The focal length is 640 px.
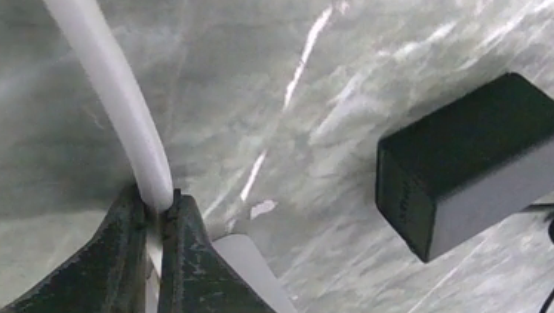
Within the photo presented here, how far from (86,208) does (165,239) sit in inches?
1.62

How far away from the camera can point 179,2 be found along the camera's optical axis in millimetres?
118

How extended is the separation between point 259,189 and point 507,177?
0.221 ft

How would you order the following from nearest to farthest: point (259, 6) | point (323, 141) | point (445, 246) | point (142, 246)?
point (142, 246) < point (259, 6) < point (323, 141) < point (445, 246)

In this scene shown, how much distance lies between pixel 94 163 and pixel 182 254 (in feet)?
0.143

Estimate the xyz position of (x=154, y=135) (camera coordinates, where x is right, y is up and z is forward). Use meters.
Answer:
(-0.024, 0.004, 0.125)

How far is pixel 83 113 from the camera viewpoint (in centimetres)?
12.4

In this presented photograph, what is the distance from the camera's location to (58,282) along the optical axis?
88 mm

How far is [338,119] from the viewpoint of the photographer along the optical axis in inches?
6.69

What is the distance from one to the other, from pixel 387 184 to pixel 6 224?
108mm

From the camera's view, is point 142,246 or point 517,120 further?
point 517,120

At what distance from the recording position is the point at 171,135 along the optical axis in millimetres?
141

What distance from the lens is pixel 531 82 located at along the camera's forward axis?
0.691ft

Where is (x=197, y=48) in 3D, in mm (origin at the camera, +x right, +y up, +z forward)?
(-16, 22, 128)

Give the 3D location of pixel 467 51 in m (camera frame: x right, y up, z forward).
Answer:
(0.051, 0.029, 0.180)

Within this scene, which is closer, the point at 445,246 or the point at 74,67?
the point at 74,67

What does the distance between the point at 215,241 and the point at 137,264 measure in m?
0.080

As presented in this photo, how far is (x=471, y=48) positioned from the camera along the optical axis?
0.591ft

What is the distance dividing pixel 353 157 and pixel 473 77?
1.63 inches

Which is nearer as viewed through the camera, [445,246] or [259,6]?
[259,6]

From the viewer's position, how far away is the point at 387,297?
0.273 meters

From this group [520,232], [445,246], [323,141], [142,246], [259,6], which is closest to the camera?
[142,246]

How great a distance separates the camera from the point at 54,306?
0.258ft
